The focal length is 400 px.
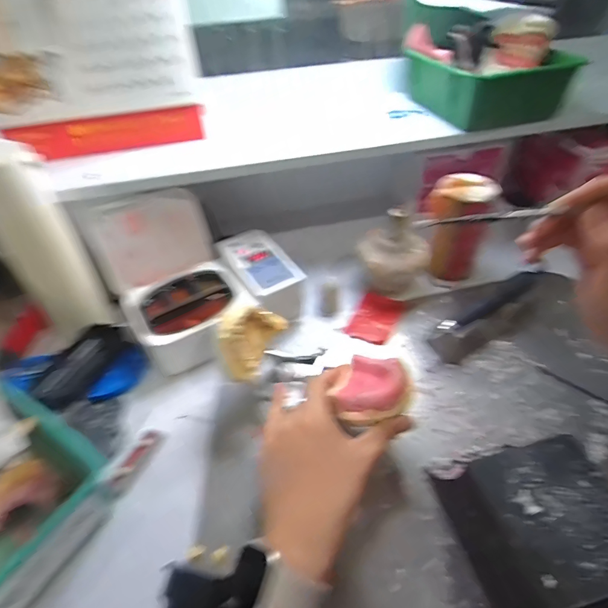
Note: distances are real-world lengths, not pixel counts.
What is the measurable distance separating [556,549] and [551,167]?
0.659 m

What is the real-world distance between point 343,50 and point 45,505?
0.683 m

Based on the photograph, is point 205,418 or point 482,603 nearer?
point 482,603

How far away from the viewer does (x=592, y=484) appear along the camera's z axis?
267 mm

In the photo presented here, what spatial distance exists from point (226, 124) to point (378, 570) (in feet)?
2.431

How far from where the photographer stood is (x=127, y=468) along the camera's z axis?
1.193 ft

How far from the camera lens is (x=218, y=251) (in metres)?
0.523

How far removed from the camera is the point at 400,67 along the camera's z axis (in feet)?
1.791

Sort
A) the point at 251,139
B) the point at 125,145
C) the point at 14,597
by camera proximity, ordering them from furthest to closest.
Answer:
the point at 251,139 → the point at 125,145 → the point at 14,597

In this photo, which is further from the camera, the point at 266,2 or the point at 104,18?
the point at 266,2

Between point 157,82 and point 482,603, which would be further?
point 157,82

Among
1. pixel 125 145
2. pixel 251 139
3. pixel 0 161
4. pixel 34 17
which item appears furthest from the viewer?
pixel 251 139

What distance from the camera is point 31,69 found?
1.453ft

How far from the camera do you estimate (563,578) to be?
22.9 cm

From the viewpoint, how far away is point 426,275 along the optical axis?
21.84 inches

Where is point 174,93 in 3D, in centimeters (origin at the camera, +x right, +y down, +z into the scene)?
(-15.6, -25.4, 48.8)

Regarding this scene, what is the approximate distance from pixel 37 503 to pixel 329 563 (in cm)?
25.0

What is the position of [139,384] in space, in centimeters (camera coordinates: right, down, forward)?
(-18.3, 9.0, 45.0)

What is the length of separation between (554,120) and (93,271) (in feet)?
1.989

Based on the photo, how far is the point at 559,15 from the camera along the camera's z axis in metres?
1.081

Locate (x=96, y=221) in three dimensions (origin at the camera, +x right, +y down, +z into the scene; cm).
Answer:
(-23.6, -9.5, 46.1)

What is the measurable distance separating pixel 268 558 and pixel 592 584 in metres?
0.187

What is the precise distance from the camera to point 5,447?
32.6 centimetres
